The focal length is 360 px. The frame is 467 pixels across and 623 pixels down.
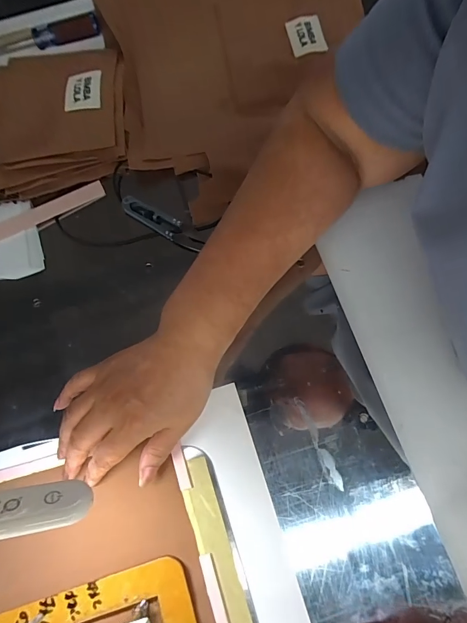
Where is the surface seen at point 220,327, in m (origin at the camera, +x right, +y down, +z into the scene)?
(-0.011, 0.013, 0.288)

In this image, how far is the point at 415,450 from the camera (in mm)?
341

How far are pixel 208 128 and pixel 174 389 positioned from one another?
0.962 feet

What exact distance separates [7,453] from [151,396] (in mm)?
167

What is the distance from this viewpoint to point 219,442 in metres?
0.33

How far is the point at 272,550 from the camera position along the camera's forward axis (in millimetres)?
302

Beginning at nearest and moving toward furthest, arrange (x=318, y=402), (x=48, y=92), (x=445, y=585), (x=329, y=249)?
1. (x=445, y=585)
2. (x=329, y=249)
3. (x=48, y=92)
4. (x=318, y=402)

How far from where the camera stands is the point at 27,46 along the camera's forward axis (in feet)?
1.54

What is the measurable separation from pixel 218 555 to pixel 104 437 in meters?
0.14

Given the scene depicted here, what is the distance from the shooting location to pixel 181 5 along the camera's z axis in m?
0.58

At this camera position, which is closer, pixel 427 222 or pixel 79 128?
pixel 427 222

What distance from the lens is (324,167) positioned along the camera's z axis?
0.901 ft

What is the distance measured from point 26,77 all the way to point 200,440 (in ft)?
1.54

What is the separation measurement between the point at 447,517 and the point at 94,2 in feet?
2.32

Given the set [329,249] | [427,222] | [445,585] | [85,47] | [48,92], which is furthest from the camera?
[85,47]

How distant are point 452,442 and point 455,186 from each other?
0.25 meters

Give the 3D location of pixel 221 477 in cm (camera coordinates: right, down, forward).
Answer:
(-1.1, 14.7, 31.9)

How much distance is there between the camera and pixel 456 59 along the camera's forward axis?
0.580 ft

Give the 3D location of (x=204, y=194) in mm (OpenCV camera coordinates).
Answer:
(-32, -127, 396)

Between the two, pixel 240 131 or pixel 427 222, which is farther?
pixel 240 131

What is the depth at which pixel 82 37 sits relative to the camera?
47.8cm

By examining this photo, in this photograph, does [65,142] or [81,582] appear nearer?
[81,582]

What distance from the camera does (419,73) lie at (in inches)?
8.38
